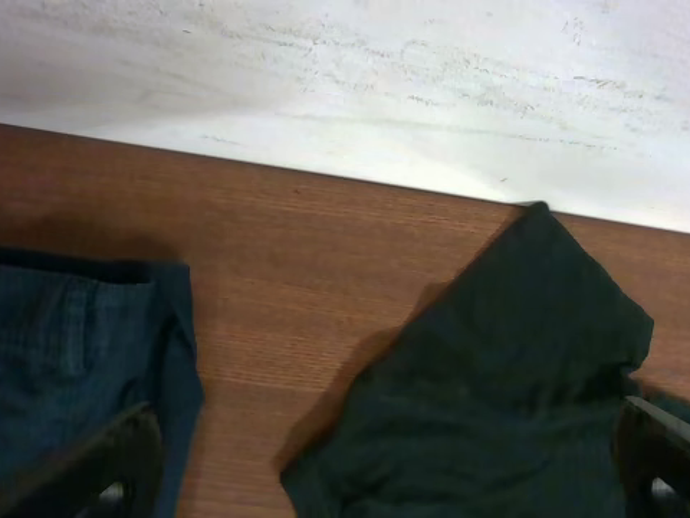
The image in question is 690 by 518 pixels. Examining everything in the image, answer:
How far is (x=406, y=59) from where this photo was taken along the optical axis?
21.5cm

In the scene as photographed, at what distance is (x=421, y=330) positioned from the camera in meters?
0.31

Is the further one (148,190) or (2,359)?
(148,190)

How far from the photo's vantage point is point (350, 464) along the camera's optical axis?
0.951ft

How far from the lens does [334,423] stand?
296 mm

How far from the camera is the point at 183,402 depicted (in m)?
0.28

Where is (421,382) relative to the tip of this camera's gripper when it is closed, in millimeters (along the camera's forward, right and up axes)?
(210, 43, -47)

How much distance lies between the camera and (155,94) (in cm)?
27.3

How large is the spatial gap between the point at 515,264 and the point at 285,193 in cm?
17.2

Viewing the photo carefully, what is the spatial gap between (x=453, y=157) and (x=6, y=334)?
26.3 cm

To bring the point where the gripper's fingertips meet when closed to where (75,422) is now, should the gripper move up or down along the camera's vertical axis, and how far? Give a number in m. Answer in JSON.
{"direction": "down", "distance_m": 0.050}

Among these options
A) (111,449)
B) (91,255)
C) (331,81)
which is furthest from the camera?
(91,255)

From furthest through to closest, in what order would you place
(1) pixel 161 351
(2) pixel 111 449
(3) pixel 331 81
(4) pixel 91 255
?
(4) pixel 91 255
(1) pixel 161 351
(3) pixel 331 81
(2) pixel 111 449

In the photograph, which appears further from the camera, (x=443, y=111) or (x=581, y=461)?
(x=581, y=461)

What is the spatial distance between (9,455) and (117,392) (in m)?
0.05

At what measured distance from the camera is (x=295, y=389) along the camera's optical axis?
0.30m

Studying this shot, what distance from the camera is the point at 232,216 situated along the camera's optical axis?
1.063ft

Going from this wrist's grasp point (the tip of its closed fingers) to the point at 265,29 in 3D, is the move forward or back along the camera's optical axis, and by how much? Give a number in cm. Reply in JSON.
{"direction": "forward", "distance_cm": 11.7}

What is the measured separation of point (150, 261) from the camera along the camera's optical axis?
312 millimetres

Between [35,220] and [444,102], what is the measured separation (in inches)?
10.40

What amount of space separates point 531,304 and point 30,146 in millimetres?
355

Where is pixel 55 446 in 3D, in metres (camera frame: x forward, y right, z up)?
(0.248, -0.145, -0.095)

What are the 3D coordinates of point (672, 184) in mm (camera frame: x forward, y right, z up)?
(285, 214, 49)

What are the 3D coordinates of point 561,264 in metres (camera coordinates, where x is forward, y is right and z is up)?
(0.334, 0.161, -0.004)

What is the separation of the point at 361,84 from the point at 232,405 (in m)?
0.20

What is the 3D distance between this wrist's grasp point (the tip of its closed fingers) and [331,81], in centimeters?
19.0

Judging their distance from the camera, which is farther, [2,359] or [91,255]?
[91,255]
